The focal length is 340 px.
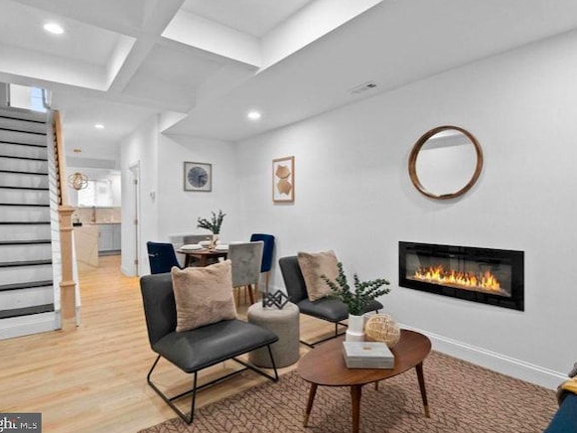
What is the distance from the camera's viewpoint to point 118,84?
3538mm

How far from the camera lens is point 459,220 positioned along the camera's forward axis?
9.59ft

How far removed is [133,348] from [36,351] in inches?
33.2

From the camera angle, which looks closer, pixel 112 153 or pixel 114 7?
pixel 114 7

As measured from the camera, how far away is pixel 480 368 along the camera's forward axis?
8.90 feet

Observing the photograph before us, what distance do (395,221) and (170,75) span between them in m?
2.97

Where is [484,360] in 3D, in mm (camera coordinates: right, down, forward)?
(1582, 1168, 2746)

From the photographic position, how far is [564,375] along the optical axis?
7.77 ft

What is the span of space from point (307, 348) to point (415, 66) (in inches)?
104

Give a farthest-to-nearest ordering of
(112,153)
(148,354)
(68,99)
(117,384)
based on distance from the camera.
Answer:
(112,153)
(68,99)
(148,354)
(117,384)

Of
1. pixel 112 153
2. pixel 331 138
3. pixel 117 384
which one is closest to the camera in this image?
pixel 117 384

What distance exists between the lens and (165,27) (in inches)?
94.4

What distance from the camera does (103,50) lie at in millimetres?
3414

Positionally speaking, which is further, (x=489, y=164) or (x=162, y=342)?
(x=489, y=164)

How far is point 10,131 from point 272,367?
557cm

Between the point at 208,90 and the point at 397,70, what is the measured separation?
2.08 metres

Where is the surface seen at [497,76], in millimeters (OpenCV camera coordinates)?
(1640, -1097, 2660)

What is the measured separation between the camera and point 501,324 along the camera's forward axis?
2.67m

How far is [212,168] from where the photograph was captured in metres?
5.66

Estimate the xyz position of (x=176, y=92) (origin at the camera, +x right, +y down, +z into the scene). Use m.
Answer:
(-1.35, -1.49, 4.07)

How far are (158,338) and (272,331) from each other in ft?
2.76

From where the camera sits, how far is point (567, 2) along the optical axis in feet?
6.48

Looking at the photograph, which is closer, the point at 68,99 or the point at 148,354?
the point at 148,354
